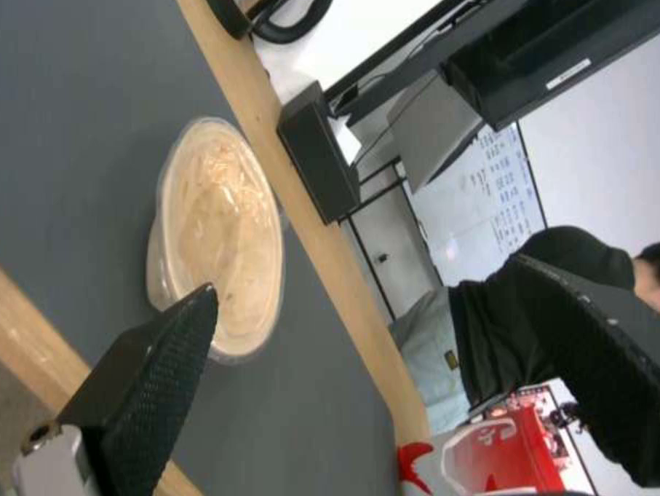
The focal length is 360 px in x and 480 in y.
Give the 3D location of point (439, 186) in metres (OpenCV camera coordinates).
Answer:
(0.861, -0.360, 2.746)

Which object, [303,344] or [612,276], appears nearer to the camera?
[303,344]

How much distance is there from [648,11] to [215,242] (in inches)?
32.84

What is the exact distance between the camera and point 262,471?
13.59 inches

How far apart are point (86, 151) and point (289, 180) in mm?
436

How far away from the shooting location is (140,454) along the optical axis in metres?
0.08

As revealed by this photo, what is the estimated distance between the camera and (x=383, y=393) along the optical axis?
2.604ft

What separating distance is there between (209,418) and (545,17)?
0.93 metres

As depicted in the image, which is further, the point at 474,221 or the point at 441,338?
the point at 474,221

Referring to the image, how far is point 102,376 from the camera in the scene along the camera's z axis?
79 millimetres

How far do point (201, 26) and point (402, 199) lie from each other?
2.59m

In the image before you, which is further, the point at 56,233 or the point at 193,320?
the point at 56,233

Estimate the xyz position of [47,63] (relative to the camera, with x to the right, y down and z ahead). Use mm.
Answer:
(-220, -108, 272)

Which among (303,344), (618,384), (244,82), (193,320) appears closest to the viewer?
(618,384)

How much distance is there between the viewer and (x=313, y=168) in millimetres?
740

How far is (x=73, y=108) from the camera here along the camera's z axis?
0.28 m

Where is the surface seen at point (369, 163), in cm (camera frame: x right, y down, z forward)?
(31.1, -49.7, 278.6)

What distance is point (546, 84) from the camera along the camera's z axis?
0.70 meters

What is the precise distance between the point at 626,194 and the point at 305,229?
10.012 ft

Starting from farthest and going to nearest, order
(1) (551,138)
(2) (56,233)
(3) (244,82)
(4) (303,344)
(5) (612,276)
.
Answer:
1. (1) (551,138)
2. (5) (612,276)
3. (3) (244,82)
4. (4) (303,344)
5. (2) (56,233)

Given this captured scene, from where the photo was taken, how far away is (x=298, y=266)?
0.59 metres

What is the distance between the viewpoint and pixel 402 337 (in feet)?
4.54

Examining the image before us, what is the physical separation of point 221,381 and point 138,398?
0.898ft
